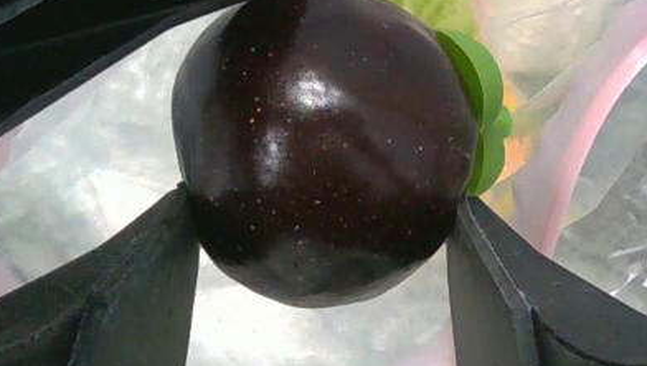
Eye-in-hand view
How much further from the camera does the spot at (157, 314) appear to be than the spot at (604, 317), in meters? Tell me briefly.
Around 0.033 meters deeper.
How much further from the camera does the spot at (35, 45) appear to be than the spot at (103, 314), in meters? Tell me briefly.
Around 0.026 meters deeper.
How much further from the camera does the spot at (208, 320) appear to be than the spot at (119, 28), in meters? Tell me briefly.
Around 0.266 meters deeper.
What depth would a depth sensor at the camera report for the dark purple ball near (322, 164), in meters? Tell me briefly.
Estimated at 0.122 meters.
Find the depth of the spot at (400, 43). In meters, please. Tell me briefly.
About 0.129 meters.
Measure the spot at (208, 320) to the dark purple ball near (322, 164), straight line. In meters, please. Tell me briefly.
Approximately 0.285 meters.
